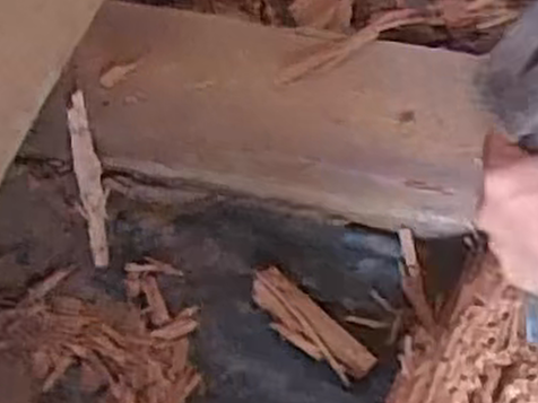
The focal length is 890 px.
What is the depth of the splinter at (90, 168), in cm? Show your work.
Endpoints: (73, 92), (106, 267)
True size ≈ 12.4 cm
Apparent size = √((106 − 73)² + (267 − 92)²) = 178 px
Depth = focal length × true size ÷ apparent size = 890 × 12.4 ÷ 178 = 62.0 cm
